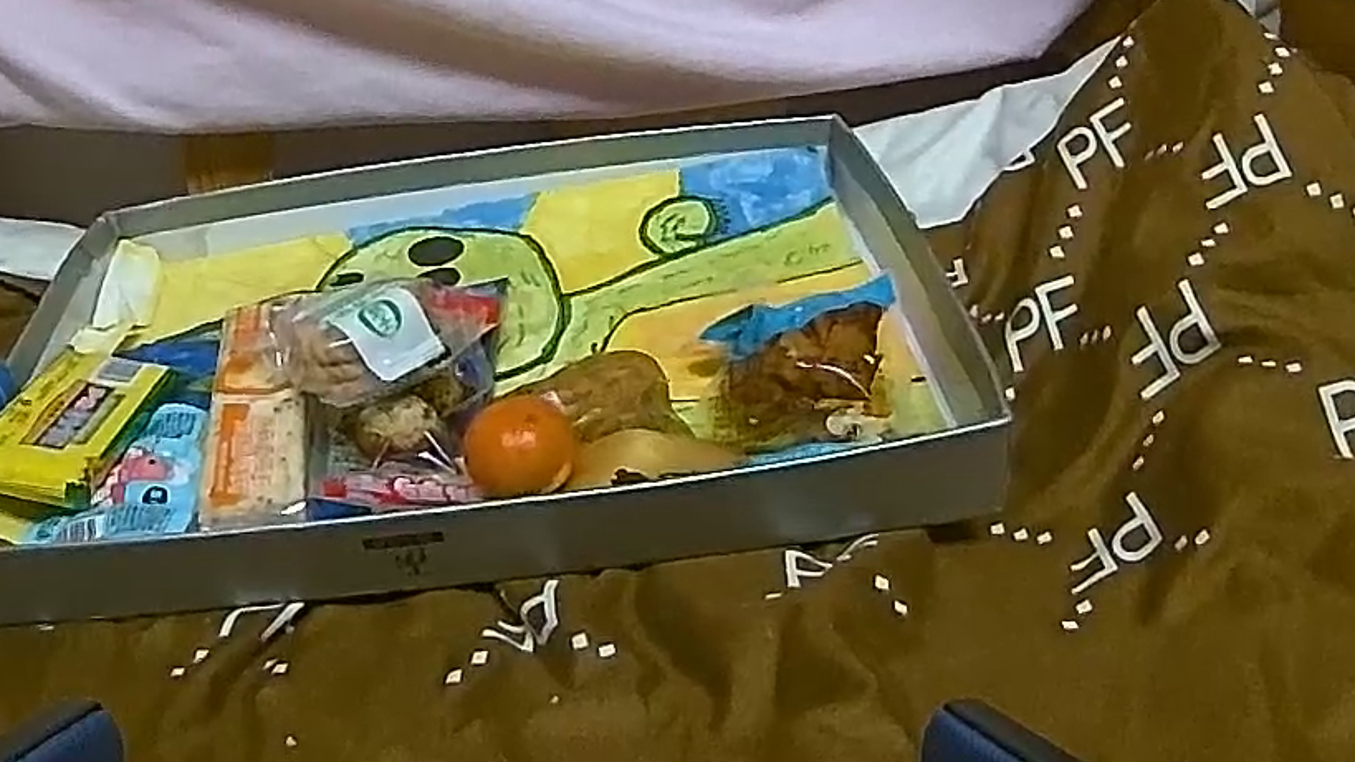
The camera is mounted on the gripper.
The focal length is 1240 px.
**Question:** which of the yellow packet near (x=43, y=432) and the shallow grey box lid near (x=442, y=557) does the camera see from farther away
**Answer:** yellow packet

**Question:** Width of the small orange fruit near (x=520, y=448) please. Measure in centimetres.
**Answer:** 3.5

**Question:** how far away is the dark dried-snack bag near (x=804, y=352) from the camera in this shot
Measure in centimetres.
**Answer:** 39.7

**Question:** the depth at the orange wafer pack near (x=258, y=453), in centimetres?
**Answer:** 39.6

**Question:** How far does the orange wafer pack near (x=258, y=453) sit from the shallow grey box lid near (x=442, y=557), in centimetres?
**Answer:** 7.6

